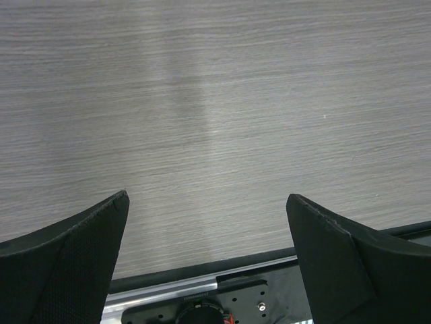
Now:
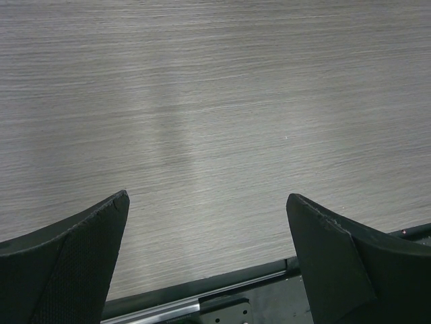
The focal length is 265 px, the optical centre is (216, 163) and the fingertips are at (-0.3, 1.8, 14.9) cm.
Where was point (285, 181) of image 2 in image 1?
[318, 165]
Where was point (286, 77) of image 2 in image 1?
[333, 44]
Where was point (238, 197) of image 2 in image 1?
[264, 181]
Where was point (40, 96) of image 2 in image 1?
[47, 61]
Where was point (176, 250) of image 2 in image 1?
[196, 232]
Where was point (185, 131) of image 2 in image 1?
[211, 106]
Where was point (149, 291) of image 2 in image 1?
[167, 269]
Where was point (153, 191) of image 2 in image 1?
[173, 171]
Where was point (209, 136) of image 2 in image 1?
[237, 113]
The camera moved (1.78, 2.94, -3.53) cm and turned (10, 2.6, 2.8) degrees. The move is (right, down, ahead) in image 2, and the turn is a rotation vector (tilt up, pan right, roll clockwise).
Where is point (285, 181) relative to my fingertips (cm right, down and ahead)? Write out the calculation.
Match in image 1: (318, 165)
Lens distortion: small
Corrected for the turn = (318, 165) rotated by (-10, -2.6, -2.8) degrees = (307, 207)
Disparity in y = 207 - 181 = 26 px
Pixels from centre = 207 - 163 = 44 px
Depth = (focal length * move down - pixels from centre * move ahead) / disparity = (265 * 2.94 - 44 * (-3.53)) / 26 = (779.1 - (-155.32)) / 26 = 934.42 / 26 = 35.9 cm
Right of the camera ≈ 9.5 cm
Down from the camera ≈ 2.4 cm
Offset = (right, down, depth) - fingertips = (9.5, 2.4, 35.9) - (-0.3, 1.8, 14.9) = (9.8, 0.6, 21.0) cm
Between the fingers? no
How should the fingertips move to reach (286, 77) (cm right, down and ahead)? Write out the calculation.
Match in image 1: (333, 44)
Lens distortion: small
Corrected for the turn = (333, 44) rotated by (-10, -2.6, -2.8) degrees = (308, 93)
Disparity in x = 308 - 286 = 22 px
Pixels from centre = 308 - 216 = 92 px
Depth = (focal length * move right - pixels from centre * move ahead) / disparity = (265 * 1.78 - 92 * (-3.53)) / 22 = (471.7 - (-324.76)) / 22 = 796.46 / 22 = 36.2 cm
Right of the camera = (x - centre x) * depth / focal length = (286 - 216) * 36.2 / 265 = 9.6 cm
Down from the camera = (y - centre y) * depth / focal length = (77 - 163) * 36.2 / 265 = -11.7 cm
Offset = (right, down, depth) - fingertips = (9.6, -11.7, 36.2) - (-0.3, 1.8, 14.9) = (9.9, -13.5, 21.3) cm
Between the fingers? no
